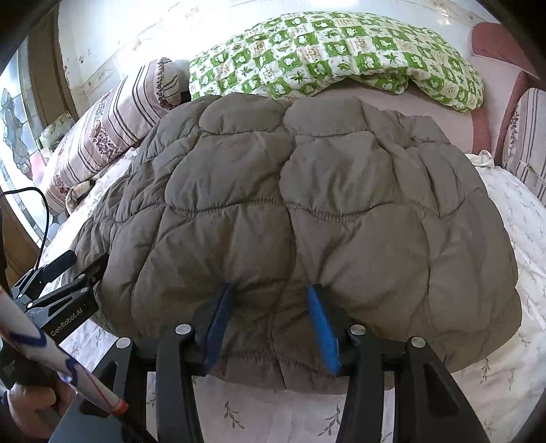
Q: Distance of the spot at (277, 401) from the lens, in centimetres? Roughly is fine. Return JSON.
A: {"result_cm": 13}
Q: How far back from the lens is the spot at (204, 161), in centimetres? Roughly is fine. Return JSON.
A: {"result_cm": 16}
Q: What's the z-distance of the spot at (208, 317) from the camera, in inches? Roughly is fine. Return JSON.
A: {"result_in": 3}
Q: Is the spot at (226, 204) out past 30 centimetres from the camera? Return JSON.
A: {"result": false}
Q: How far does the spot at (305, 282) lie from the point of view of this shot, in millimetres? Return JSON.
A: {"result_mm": 109}
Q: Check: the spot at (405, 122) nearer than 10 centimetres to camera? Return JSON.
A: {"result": false}
